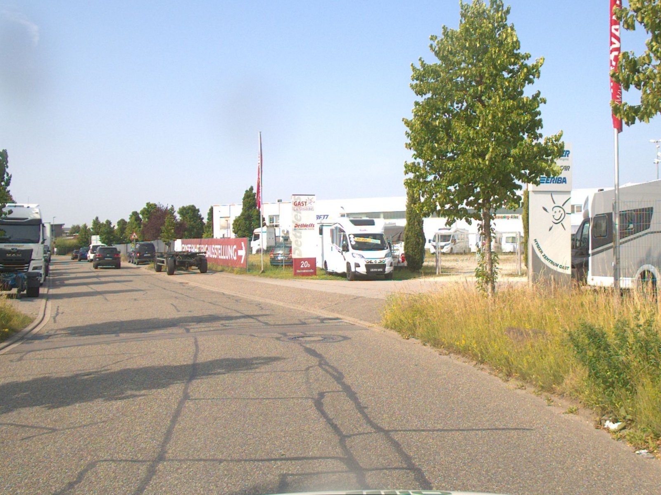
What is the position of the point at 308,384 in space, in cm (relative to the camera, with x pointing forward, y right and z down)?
(772, -25, 150)

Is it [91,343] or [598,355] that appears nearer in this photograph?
[598,355]

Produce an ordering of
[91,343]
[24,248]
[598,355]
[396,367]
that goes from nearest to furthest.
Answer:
1. [598,355]
2. [396,367]
3. [91,343]
4. [24,248]

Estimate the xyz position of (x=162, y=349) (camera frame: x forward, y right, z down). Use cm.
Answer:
(1091, -270, 156)

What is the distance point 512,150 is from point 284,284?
62.8 ft

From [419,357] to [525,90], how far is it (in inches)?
208

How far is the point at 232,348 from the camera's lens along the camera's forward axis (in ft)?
35.0

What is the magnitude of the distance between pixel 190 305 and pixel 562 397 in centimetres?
1491

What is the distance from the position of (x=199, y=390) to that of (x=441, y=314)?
490cm

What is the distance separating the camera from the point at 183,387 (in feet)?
25.3

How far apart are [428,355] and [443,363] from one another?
657 mm

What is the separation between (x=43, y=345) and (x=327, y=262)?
72.1ft

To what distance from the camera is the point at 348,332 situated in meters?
12.5

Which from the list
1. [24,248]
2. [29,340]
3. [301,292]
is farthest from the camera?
[24,248]

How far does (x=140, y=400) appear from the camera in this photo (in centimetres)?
717

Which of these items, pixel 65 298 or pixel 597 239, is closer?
pixel 597 239

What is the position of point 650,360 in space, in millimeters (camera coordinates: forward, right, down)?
(5449, 2667, 899)

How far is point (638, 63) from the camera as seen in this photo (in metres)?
5.50

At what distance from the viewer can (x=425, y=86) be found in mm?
11673

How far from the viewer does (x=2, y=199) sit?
12495 millimetres

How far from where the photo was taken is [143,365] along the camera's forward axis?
9.37m

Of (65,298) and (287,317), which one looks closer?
(287,317)

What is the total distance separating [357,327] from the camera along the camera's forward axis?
13562mm
